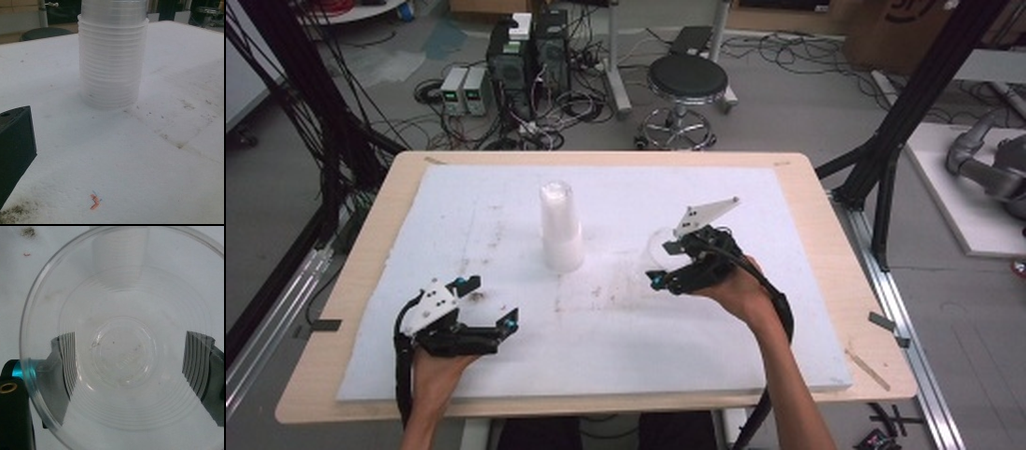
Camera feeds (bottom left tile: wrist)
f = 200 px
> Compute the depth of the spot at pixel 16,307 in camera coordinates. Report lengths in cm. A rough figure will do. Leave out the unit.
26
> Guess how far the spot at pixel 18,272 is from the lens. Report lengths in cm. A rough figure will do. Leave out the unit.
29
> Would you say the spot at pixel 35,237 is behind the spot at pixel 19,409, depth-wise, from the camera's view?
yes
> Depth-wise, the spot at pixel 221,238 or the spot at pixel 10,304: which comes first?
spot at pixel 10,304
> What is the distance between the camera and the spot at pixel 2,296 (cm)? A rough figure will do. Leave out the unit.
27
> How far apart are the spot at pixel 18,272 and the spot at pixel 221,238 in real space, point to point (cm)? A rough figure will do. Leave out the unit.
33
